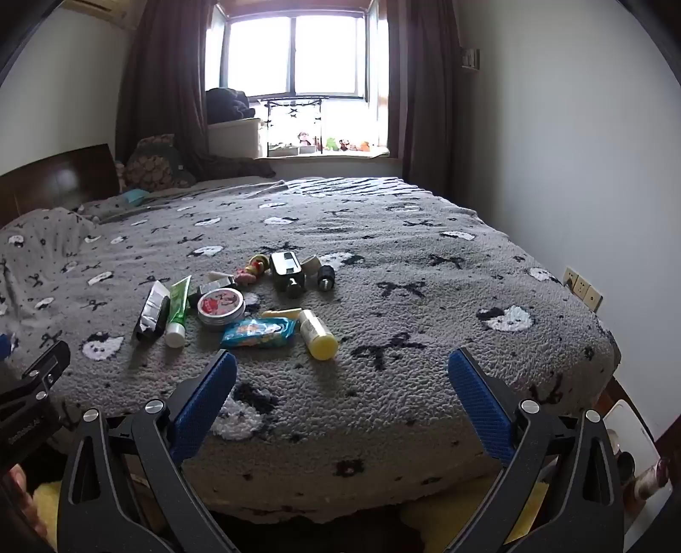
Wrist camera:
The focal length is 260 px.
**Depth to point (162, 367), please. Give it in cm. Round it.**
~26cm.

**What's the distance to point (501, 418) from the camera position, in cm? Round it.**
~6cm.

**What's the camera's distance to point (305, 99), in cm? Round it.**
~173cm.

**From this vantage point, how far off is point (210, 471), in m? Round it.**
~0.19m.

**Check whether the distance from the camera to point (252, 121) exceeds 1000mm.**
Yes.

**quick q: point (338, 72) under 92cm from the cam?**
No.

